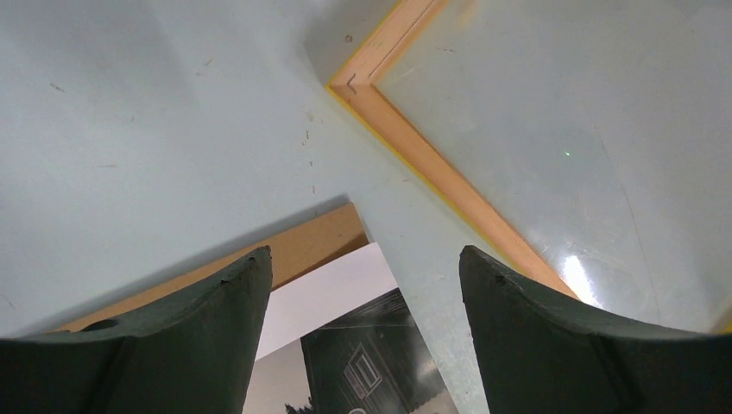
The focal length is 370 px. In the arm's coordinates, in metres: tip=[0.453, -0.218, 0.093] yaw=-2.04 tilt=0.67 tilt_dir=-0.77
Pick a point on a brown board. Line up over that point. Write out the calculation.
Brown board: pixel (302, 250)
Going straight down, the gripper lands at: (335, 210)
Gap right in the picture ≈ -0.020 m
Gap up in the picture ≈ -0.024 m
Picture right, in the arm's axes = (cos(yaw), sin(yaw)) = (cos(-2.04), sin(-2.04)) = (-0.452, -0.892)
Picture up, in the arm's axes = (-sin(yaw), cos(yaw)) = (0.892, -0.452)
Move = gap right · picture right + gap up · picture up = -0.020 · (-0.452, -0.892) + (-0.024) · (0.892, -0.452) = (-0.012, 0.029) m
Target = tip + move = (0.453, -0.218) + (-0.012, 0.029) = (0.441, -0.189) m
Distance to move = √((-0.012)² + 0.029²) = 0.031 m
Lined up to begin with (within 0.02 m)? 0.031 ≥ 0.02, so no
